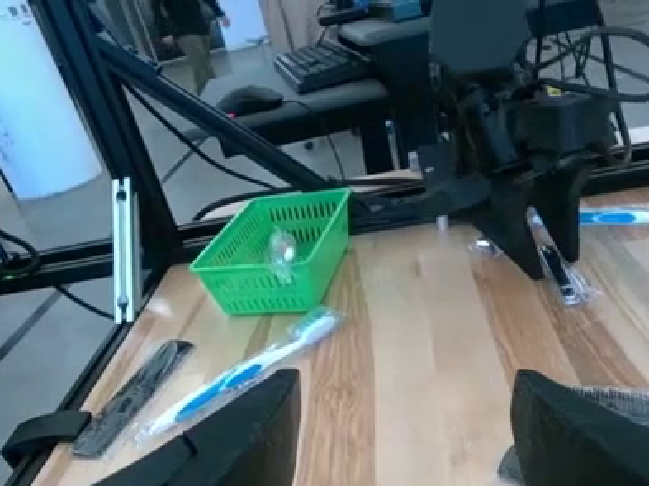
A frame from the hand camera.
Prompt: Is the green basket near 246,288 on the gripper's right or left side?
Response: left

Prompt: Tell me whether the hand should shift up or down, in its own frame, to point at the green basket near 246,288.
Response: down

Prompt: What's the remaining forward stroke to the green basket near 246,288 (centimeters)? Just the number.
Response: 33.2

